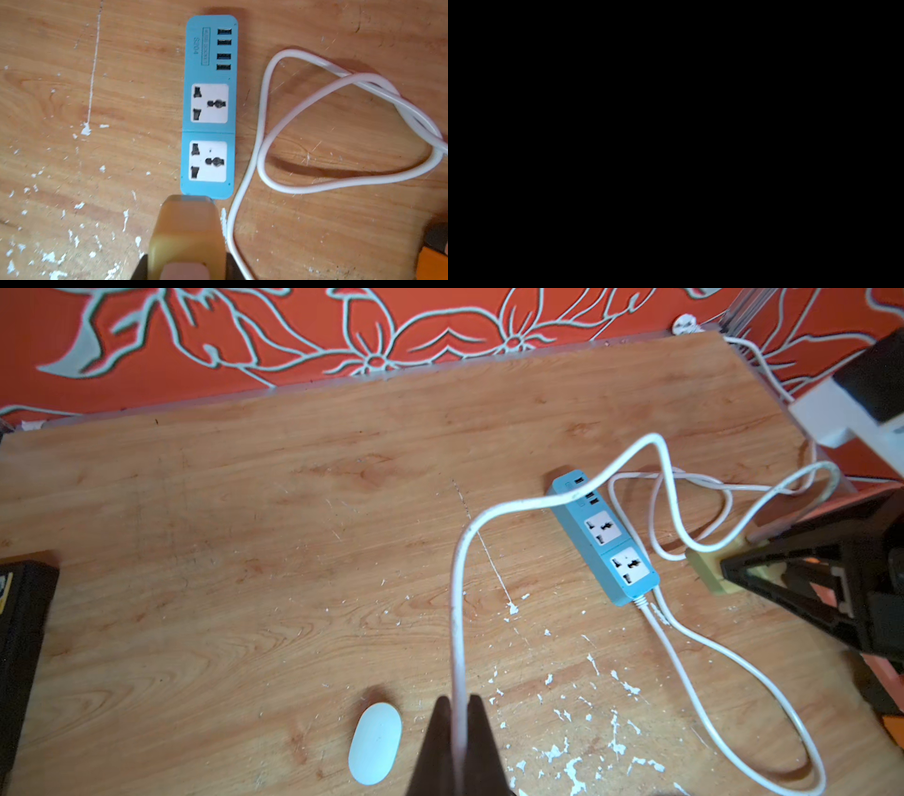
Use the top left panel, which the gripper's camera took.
please estimate depth for the yellow plug located at 185,226
(a) 3.2 inches (b) 5.2 inches
-> a
the depth at the spot at 432,120?
(a) 10.1 inches (b) 16.7 inches
-> a
So how far away from us is the spot at 388,57 in this picture?
(a) 10.2 inches (b) 21.3 inches
-> a
Give an estimate of the distance between the spot at 145,230 and the spot at 248,89.
(a) 6.9 inches (b) 3.6 inches (c) 1.8 inches
-> a
